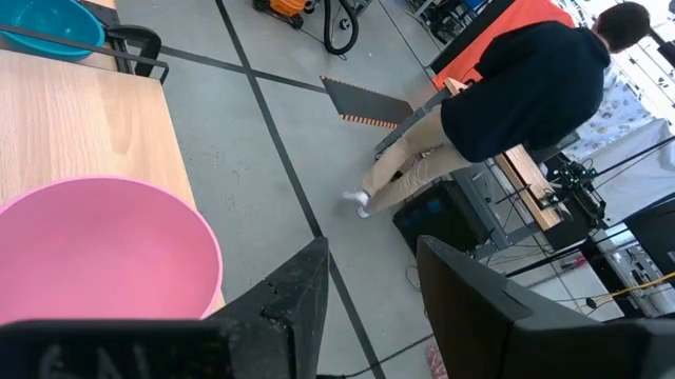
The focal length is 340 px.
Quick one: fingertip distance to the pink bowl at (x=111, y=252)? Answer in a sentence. Measured at the fingertips, my distance to the pink bowl is 0.310 m.
